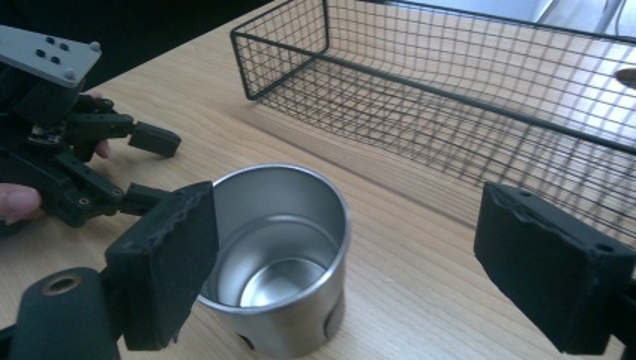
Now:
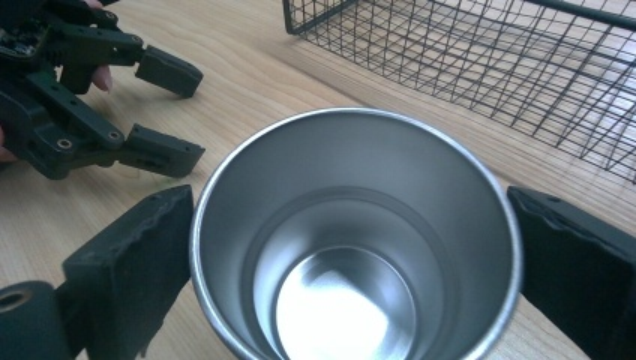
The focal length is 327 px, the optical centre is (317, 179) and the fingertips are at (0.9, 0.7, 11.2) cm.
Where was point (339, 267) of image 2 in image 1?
[285, 274]
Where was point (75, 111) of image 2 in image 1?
[89, 178]
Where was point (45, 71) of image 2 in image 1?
[67, 151]
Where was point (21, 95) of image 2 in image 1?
[54, 170]
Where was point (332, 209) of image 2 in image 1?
[274, 231]
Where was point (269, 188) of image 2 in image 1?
[224, 219]
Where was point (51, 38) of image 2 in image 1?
[68, 126]
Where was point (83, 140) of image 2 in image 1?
[95, 197]
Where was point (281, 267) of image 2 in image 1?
[239, 275]
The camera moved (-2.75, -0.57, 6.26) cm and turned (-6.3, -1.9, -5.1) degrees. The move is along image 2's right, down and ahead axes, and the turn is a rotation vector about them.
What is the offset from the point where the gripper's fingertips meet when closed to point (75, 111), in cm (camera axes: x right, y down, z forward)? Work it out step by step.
Same point in image 1: (89, 178)
Lens distortion: small
Without the rotation = (89, 178) rotated by (6.3, 1.9, 5.1) degrees = (105, 123)
Parallax in x = 105 − 75 = 30 px
Pixels from centre = 105 − 317 = -212 px
Depth = (focal length × move right − pixels from centre × move ahead) ÷ parallax = (327 × (-2.75) − (-212) × 6.26) ÷ 30 = (-899.25 − (-1327.12)) ÷ 30 = 427.87 ÷ 30 = 14.3 cm
Right of the camera = (x − centre x) × depth ÷ focal length = (75 − 317) × 14.3 ÷ 327 = -10.6 cm
Down from the camera = (y − centre y) × depth ÷ focal length = (111 − 179) × 14.3 ÷ 327 = -3.0 cm
From the fingertips = (right, down, depth) − fingertips = (-10.6, -3.0, 14.3) − (0.9, 0.7, 11.2) = (-11.5, -3.7, 3.1) cm
Would closing now pinch that exact spot? no
